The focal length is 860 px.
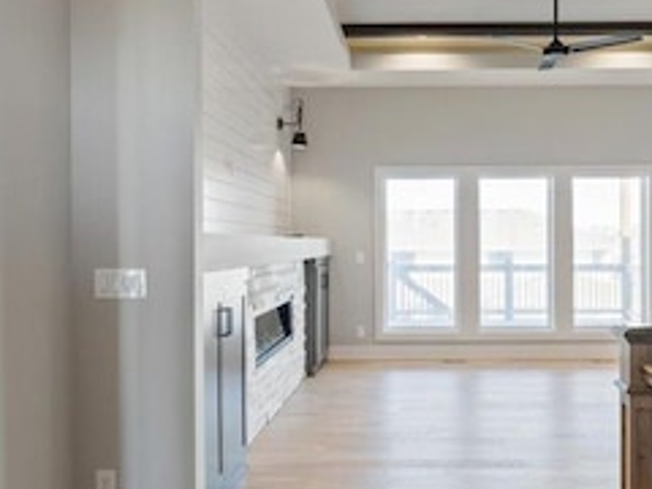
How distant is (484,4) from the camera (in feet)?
22.2

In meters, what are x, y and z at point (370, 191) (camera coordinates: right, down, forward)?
(0.50, -0.55, 8.96)

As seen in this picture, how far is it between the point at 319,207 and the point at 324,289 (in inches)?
35.0

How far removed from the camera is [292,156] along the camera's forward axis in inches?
353

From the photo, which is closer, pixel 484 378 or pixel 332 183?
pixel 484 378

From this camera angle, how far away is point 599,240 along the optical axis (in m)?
8.85

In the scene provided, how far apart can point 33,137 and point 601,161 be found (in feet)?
22.3

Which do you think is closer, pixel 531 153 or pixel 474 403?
pixel 474 403

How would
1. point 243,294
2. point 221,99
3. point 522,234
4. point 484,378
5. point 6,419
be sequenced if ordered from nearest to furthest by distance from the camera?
point 6,419 → point 243,294 → point 221,99 → point 484,378 → point 522,234

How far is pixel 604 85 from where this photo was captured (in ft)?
27.8

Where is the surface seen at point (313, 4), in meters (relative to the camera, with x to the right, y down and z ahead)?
(-0.06, -1.60, 5.78)

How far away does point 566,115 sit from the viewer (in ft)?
28.6

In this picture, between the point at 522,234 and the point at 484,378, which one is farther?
the point at 522,234

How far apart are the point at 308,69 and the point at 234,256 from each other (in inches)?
146

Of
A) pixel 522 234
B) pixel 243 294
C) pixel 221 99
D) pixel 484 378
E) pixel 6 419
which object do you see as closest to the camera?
pixel 6 419

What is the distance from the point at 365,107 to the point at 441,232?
1530 mm

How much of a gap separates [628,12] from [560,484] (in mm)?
4386

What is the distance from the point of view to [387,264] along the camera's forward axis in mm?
9013

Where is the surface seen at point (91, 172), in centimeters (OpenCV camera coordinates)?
(-89, -28, 344)

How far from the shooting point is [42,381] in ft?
10.5

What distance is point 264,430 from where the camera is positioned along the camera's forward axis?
5683mm

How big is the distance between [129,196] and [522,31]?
5110 mm

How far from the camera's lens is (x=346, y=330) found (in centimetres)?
895
